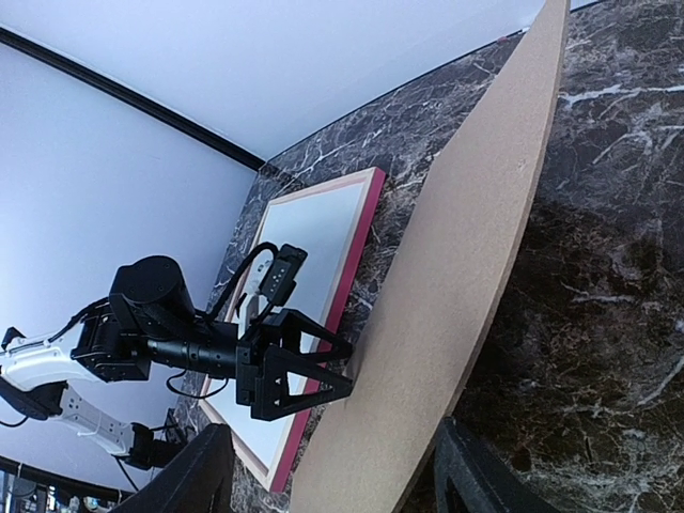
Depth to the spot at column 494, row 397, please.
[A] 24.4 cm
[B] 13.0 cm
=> [A] 24.4 cm
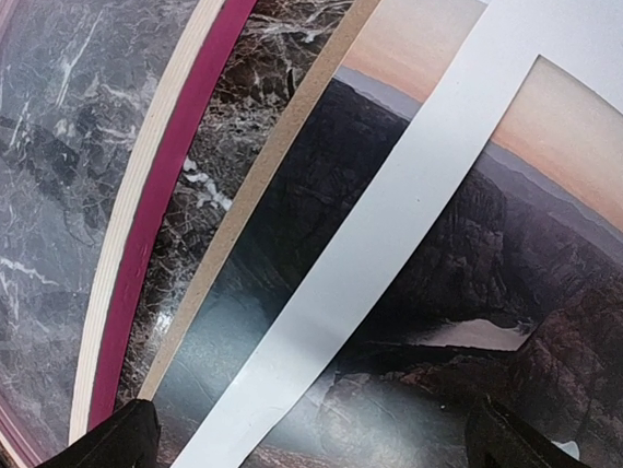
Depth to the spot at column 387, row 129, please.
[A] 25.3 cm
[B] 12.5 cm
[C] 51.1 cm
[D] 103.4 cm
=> [B] 12.5 cm
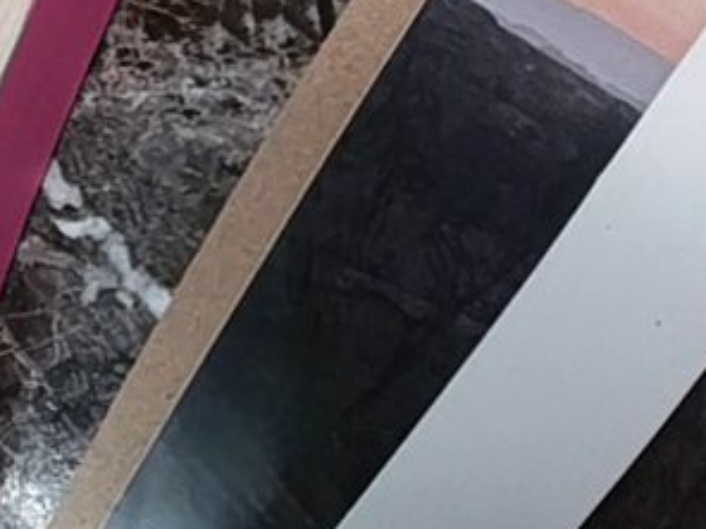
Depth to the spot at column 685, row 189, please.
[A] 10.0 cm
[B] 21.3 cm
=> [A] 10.0 cm
